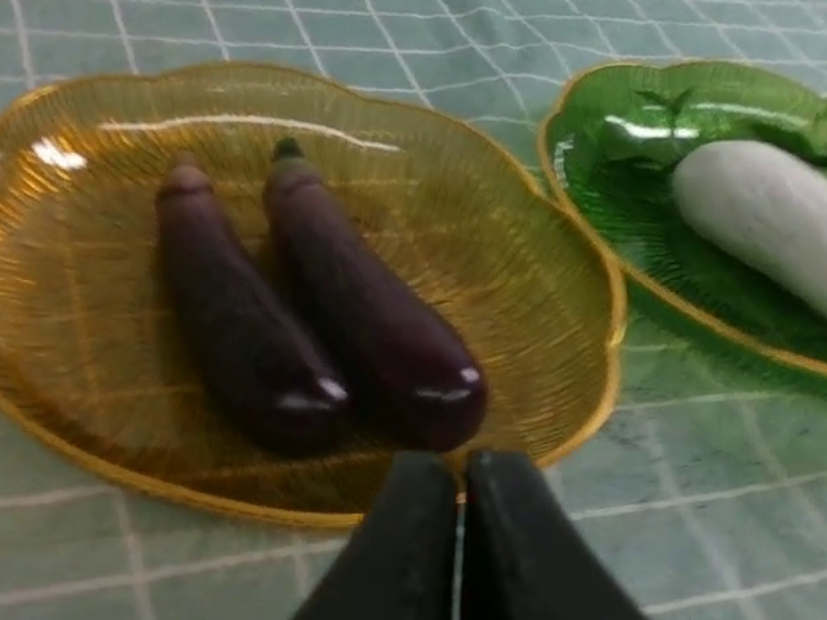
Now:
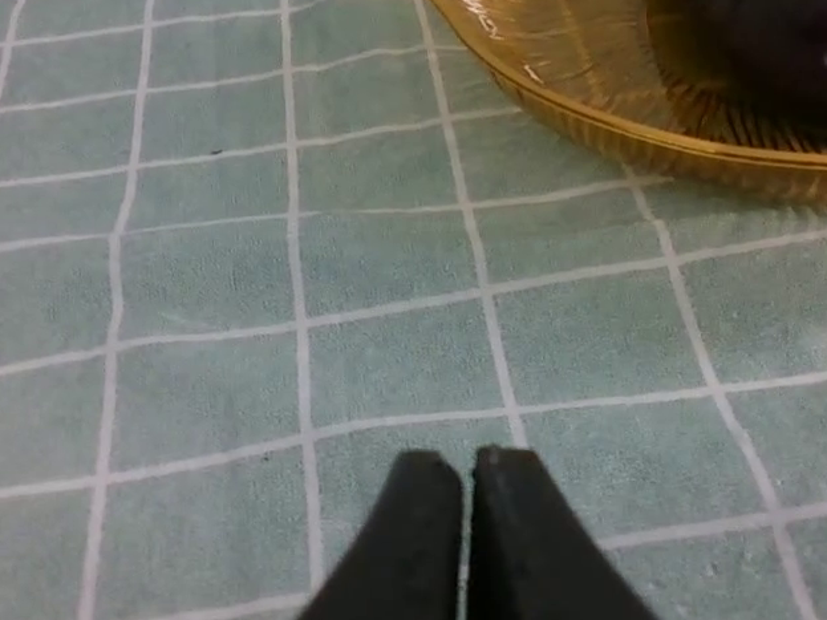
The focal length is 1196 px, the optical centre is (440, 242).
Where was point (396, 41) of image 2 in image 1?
out of view
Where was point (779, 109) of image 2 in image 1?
[247, 429]
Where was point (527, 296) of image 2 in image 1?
[3, 612]
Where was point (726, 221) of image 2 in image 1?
[192, 536]
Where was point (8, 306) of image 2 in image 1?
out of view
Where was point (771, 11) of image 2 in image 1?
[247, 352]
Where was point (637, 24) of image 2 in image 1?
[140, 316]
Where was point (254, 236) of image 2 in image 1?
out of view
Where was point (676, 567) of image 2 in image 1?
out of view
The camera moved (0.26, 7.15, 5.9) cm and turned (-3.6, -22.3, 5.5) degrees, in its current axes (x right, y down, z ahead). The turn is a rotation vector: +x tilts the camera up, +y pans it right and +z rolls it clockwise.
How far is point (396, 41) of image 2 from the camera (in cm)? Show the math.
Same point in image 1: out of view, so can't triangulate
Depth by eye ≈ 39.1 cm
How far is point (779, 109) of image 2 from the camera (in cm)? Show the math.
Same point in image 1: (247, 429)
Lens distortion: small
Without the rotation = (247, 429) rotated by (3.6, 22.3, -5.5) degrees = (734, 349)
Shift in y = 349 − 109 = 240 px
Pixels from centre = 349 − 242 = 107 px
Depth = (focal length × move down − pixels from centre × move ahead) ÷ shift = (1196 × 7.15 − 107 × 5.9) ÷ 240 = (8551.4 − 631.3) ÷ 240 = 7920.1 ÷ 240 = 33.0 cm
